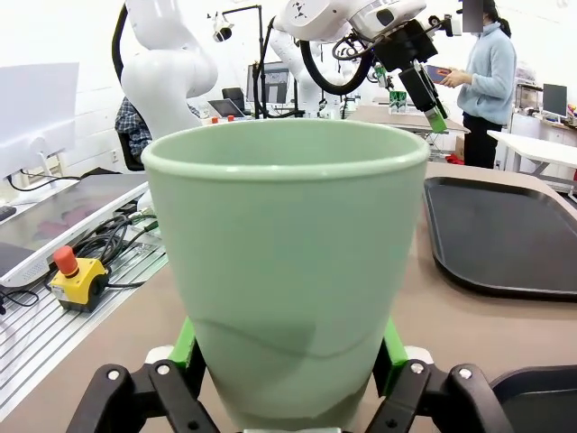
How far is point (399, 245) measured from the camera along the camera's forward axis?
0.077 meters

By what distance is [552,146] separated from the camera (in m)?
1.109

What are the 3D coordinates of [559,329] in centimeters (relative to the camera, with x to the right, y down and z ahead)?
(23.7, 9.3, 20.4)

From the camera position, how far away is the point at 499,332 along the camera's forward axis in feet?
0.717

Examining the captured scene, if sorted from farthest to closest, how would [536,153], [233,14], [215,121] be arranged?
[233,14] > [215,121] > [536,153]

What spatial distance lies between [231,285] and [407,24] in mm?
478

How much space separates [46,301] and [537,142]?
5.834ft

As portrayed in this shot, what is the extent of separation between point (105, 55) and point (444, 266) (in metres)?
3.064

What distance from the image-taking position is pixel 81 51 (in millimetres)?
2015

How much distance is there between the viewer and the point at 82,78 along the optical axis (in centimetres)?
210.6

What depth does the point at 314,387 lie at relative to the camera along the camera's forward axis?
9.1 cm

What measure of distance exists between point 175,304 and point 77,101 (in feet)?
8.788

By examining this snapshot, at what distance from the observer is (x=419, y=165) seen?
0.068 meters

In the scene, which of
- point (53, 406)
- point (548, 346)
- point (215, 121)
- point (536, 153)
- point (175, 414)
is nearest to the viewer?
point (175, 414)

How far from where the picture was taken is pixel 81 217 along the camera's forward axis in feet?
2.189

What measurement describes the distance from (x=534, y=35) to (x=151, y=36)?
5.069 meters

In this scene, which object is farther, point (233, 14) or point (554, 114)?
point (554, 114)

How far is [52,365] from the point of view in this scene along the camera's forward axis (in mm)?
343

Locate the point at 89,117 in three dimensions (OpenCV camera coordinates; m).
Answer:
(-1.686, -0.897, 2.283)

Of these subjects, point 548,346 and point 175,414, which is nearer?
point 175,414

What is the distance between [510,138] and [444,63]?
2.940m

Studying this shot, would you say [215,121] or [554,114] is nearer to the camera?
[215,121]

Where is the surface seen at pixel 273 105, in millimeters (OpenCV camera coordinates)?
(-119, -875, 2290)
